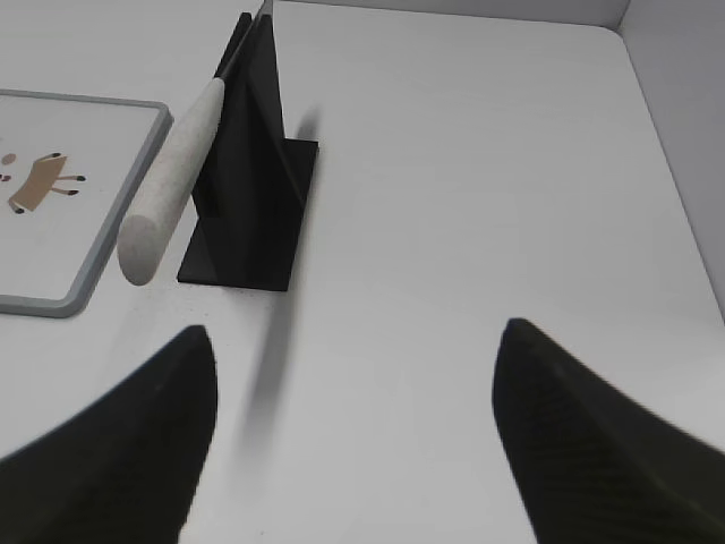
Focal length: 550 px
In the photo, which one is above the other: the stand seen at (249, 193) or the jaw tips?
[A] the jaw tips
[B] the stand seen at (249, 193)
B
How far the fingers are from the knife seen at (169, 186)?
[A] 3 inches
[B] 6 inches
B
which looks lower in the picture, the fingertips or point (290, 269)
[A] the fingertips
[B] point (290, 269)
A
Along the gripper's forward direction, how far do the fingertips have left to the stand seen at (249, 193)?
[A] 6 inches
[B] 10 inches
B
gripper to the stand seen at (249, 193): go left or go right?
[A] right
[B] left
B
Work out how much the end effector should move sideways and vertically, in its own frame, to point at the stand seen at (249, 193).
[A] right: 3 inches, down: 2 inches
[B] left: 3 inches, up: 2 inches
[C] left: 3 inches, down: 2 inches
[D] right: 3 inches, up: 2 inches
C
